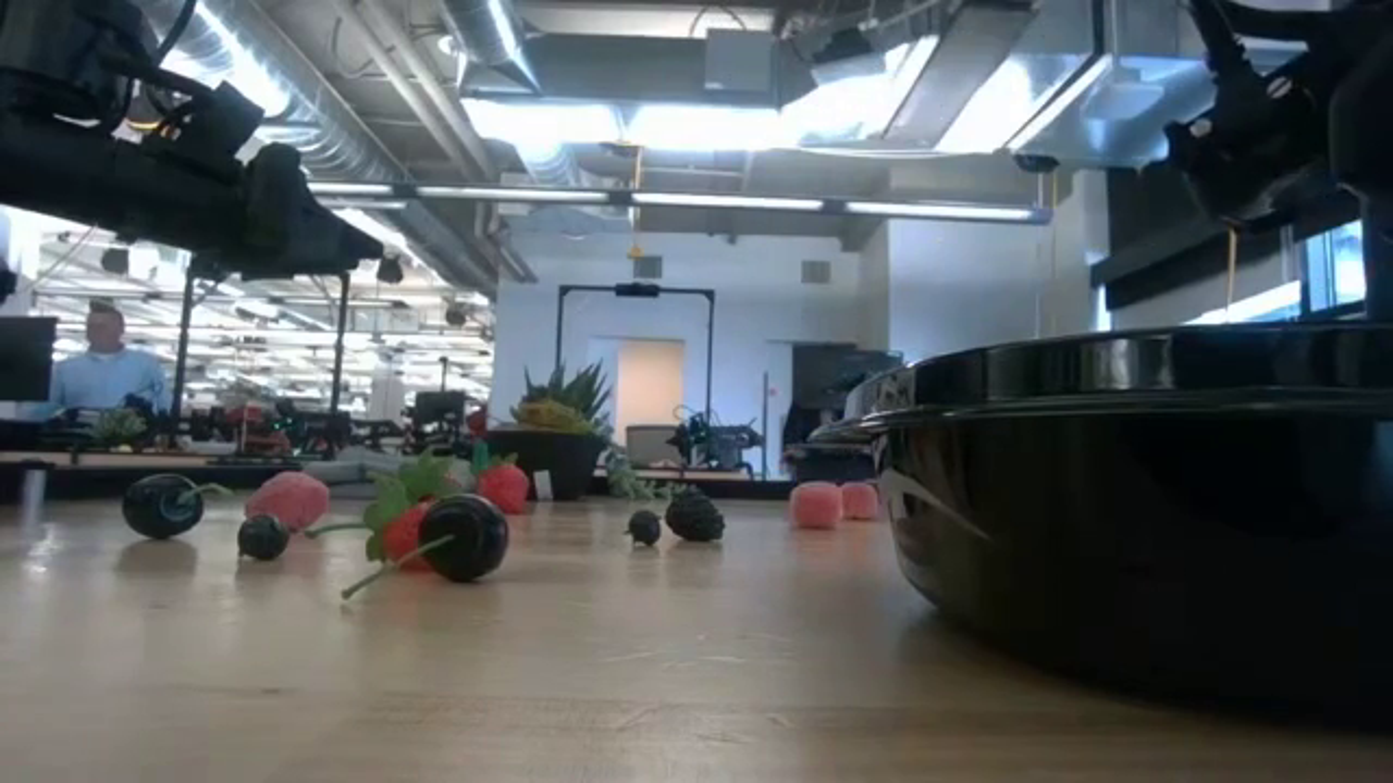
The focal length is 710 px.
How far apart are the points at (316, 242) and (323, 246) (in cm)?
0.5
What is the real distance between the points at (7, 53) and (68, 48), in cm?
3.3
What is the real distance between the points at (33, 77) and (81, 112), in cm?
2.7
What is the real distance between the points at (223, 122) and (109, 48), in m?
0.063
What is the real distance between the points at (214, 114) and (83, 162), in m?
0.079
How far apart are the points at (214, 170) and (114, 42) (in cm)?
8.2
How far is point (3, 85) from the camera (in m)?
0.412
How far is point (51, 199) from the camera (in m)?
0.405
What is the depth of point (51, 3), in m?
0.400
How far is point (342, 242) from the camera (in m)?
0.497
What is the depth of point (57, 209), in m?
0.413
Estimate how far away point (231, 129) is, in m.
0.460
